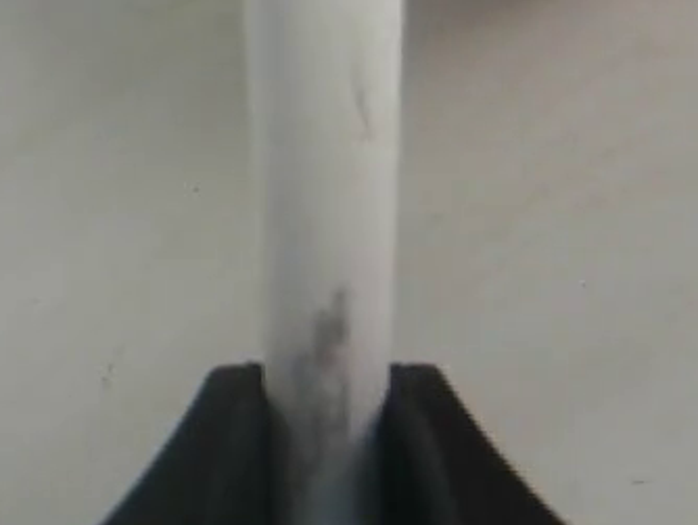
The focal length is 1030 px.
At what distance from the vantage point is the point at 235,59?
27.3 cm

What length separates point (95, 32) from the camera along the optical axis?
0.929ft

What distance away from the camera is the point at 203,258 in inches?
11.42

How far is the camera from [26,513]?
12.87 inches

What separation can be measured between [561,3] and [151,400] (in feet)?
0.529

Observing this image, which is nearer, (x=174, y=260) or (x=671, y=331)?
(x=671, y=331)

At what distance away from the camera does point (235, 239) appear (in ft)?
0.939

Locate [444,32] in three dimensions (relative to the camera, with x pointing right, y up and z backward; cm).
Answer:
(2.4, 5.8, -25.7)

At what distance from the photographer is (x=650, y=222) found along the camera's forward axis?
0.255 metres

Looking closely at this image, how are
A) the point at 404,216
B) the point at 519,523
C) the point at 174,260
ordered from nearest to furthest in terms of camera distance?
the point at 519,523 < the point at 404,216 < the point at 174,260

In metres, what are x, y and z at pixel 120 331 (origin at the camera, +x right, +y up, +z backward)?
(-0.067, -0.020, -0.303)

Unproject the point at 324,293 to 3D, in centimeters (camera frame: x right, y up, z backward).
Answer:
(-0.2, -0.3, -10.5)

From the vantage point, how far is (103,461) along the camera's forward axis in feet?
1.032

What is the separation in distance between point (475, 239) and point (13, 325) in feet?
0.472

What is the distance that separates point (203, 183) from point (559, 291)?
0.328 feet

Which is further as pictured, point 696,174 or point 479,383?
point 479,383

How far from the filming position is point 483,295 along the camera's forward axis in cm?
27.1

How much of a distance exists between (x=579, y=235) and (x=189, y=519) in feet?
0.626

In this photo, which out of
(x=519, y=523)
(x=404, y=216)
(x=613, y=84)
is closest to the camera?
(x=519, y=523)

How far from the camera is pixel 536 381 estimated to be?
0.272 metres

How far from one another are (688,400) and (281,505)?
17.4cm

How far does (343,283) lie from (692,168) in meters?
0.169

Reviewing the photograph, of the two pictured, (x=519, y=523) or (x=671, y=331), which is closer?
(x=519, y=523)
